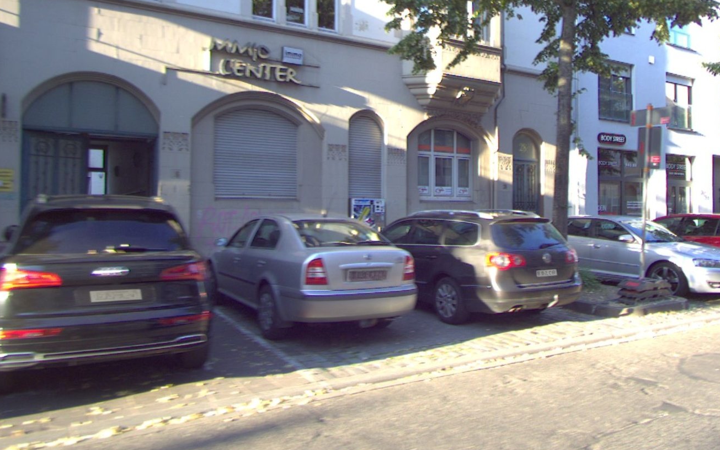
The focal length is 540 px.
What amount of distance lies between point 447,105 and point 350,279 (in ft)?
31.5

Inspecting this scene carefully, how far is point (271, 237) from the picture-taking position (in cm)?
722

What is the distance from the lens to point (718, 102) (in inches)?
845

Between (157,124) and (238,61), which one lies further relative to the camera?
(238,61)

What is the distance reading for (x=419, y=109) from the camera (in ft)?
46.5

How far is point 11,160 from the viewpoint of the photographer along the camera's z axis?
32.3ft

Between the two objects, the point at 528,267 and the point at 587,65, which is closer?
the point at 528,267

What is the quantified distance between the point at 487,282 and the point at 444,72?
814 centimetres

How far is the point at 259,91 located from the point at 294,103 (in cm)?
87

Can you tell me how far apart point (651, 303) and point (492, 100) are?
8.63m

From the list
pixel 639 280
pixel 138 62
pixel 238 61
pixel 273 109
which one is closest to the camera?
pixel 639 280

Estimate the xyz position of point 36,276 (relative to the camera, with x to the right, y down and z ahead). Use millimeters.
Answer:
(-2505, 373, 4278)

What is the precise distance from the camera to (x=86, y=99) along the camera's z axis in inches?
418

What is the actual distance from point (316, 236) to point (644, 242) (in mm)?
6823

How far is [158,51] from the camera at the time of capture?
11.0 m

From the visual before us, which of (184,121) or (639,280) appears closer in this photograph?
(639,280)

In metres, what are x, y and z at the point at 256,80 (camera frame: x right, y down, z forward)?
(-2.29, -3.08, 11.96)

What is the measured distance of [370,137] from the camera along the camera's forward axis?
1372cm

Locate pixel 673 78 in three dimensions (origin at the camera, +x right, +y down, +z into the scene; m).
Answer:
(11.92, -5.35, 20.15)

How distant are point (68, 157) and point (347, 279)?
7.59m

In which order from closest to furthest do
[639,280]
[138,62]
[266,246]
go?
[266,246] → [639,280] → [138,62]

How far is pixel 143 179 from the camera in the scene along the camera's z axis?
39.9 ft

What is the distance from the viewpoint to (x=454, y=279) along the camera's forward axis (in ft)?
24.3
